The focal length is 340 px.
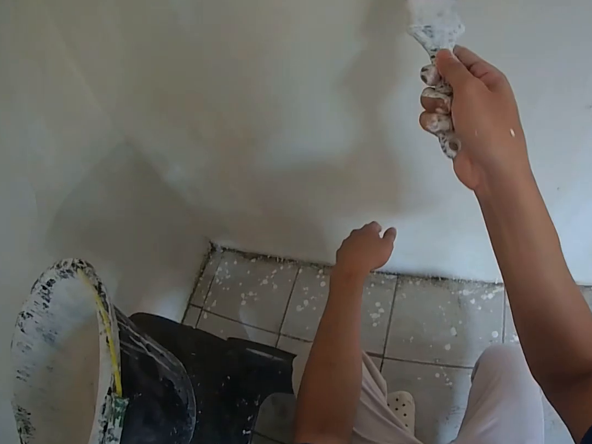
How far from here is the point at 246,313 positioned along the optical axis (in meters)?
1.01

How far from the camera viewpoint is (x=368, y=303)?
90.3cm

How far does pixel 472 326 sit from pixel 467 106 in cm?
74.2

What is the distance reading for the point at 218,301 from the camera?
3.532 feet

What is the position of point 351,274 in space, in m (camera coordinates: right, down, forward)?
(0.067, 0.066, 0.416)

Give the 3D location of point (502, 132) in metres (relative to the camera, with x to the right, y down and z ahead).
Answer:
(0.134, -0.059, 0.186)

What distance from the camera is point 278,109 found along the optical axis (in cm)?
51.5

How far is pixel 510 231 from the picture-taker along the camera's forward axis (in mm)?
211

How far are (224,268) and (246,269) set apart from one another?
0.10 metres

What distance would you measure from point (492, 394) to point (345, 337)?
344 mm

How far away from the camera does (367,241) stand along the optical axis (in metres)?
0.48

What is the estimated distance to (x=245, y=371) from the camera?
532mm

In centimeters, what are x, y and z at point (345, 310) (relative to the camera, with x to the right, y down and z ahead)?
(5.4, 10.4, 38.3)

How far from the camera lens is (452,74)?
0.21 metres

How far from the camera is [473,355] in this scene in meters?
0.72
